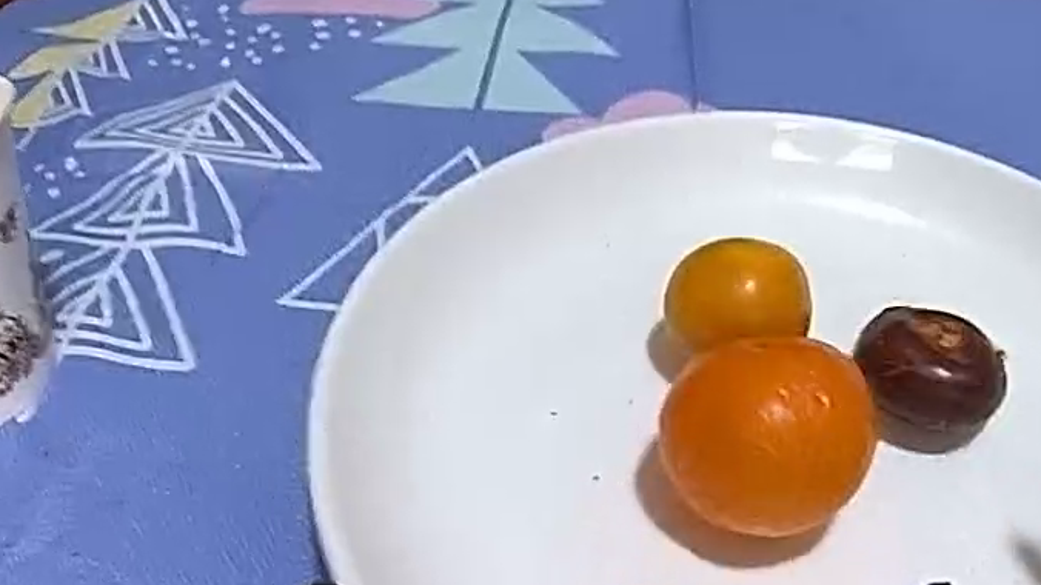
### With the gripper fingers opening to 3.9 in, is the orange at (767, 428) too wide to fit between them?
No.

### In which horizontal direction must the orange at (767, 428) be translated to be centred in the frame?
left

